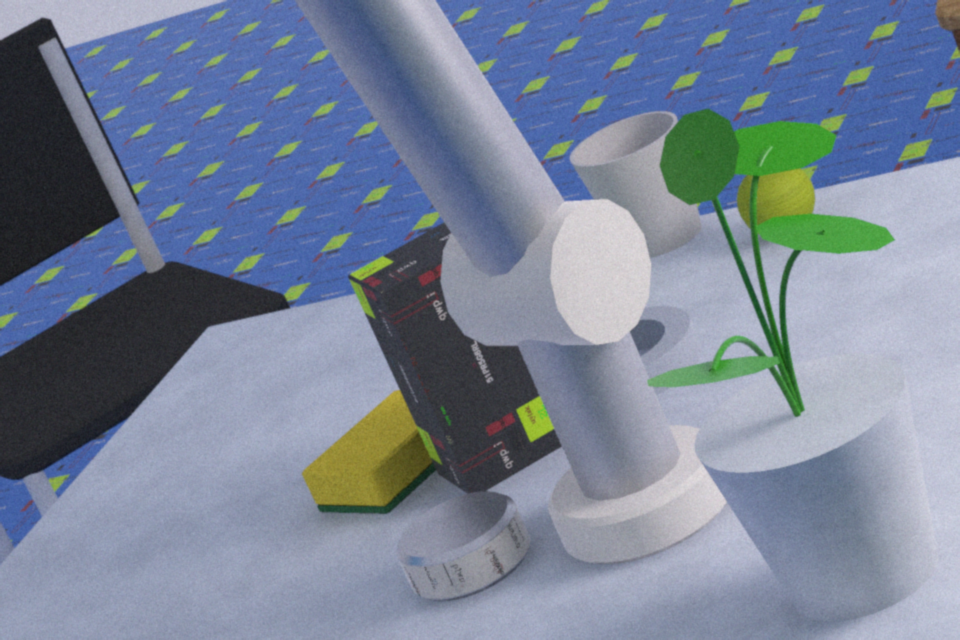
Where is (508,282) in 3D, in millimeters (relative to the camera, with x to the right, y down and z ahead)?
(17, -23, 1699)

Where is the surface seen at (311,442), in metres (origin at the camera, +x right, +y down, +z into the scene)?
(-0.130, 0.094, 2.142)

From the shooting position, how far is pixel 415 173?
167.9cm

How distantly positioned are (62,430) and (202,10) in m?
4.036

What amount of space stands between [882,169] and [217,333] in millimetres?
2225

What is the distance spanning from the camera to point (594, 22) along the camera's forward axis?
5867 millimetres

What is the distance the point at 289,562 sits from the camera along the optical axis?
195.9cm

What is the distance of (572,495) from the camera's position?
5.875 ft

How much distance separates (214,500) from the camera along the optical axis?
2.115 m

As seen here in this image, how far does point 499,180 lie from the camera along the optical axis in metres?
1.668

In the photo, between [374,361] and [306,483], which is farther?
[374,361]

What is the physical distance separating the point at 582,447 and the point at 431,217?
341.6 centimetres

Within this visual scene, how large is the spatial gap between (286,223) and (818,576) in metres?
3.953

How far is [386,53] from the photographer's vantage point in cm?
161.7

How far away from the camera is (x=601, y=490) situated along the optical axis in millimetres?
1763

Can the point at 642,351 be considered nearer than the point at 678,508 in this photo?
No

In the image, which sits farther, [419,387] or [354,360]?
[354,360]

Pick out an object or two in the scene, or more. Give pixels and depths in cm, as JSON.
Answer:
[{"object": "box", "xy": [452, 372], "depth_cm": 190.7}, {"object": "cup", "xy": [637, 178], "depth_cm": 216.7}]
